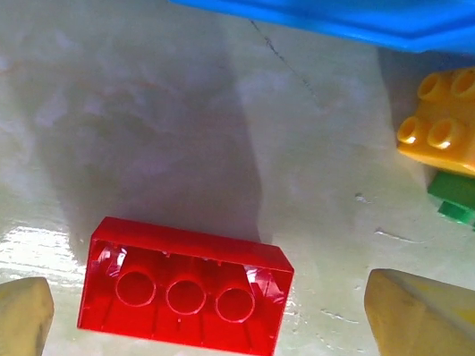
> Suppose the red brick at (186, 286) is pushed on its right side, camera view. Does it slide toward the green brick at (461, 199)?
No
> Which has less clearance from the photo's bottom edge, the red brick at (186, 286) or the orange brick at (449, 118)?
The red brick
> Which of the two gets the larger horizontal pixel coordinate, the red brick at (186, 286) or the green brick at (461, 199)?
The green brick
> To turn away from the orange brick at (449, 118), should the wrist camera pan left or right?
Left
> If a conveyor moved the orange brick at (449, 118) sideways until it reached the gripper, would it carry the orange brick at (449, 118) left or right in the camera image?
Left
